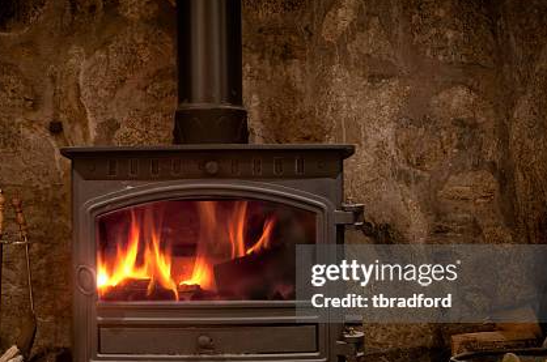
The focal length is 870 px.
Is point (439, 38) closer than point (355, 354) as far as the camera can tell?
No

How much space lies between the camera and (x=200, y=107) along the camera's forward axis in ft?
9.08

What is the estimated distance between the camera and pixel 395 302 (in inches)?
127

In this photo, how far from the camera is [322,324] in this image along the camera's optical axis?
2.57m

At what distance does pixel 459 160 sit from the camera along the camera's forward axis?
129 inches

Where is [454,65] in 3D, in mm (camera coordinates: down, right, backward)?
(-428, 673, -3289)

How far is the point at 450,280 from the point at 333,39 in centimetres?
99

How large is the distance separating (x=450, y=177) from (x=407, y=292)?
46 cm

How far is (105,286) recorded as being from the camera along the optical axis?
257 cm

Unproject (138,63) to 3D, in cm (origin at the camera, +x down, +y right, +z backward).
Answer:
(-44, -50, -321)

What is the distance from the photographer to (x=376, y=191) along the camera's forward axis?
324cm

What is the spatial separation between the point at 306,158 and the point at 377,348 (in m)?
0.97

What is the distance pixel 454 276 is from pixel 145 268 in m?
1.22

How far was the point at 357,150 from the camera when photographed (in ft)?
10.6

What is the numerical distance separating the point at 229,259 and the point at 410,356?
37.6 inches

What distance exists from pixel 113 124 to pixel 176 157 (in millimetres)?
728

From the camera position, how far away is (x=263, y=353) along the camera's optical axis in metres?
2.55

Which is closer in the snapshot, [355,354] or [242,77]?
[355,354]

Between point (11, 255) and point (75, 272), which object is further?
point (11, 255)

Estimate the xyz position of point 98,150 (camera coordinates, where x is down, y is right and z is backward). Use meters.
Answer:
(-0.09, -0.51, -2.52)

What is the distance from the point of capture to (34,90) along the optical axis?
3187 mm
